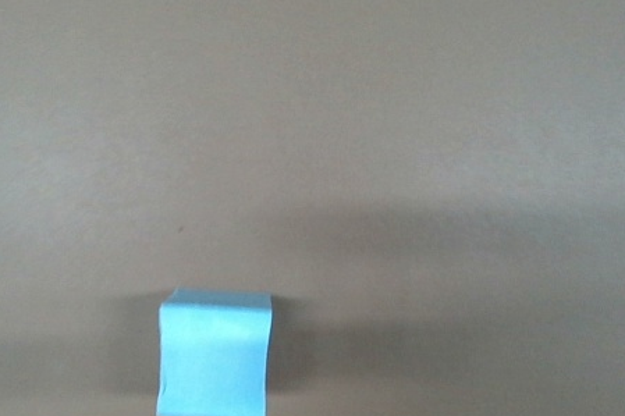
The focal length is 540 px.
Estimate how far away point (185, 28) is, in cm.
32.0
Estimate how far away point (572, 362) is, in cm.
34.8
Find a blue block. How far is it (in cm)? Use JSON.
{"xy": [216, 358], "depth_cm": 27.5}
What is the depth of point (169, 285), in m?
0.333
